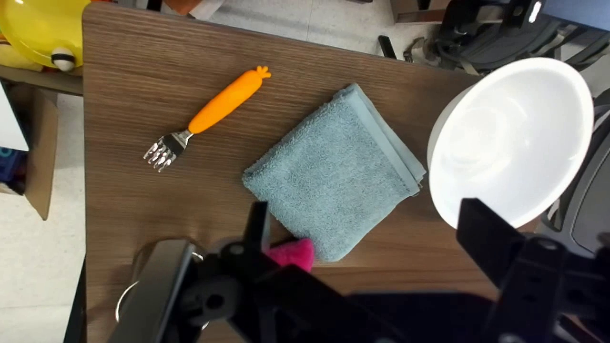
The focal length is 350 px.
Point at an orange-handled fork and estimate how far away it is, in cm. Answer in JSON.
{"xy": [168, 148], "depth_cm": 36.2}
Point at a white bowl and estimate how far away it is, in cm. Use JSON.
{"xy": [511, 135], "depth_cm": 44.6}
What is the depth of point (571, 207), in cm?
82.9
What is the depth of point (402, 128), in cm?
43.2
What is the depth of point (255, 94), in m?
0.37
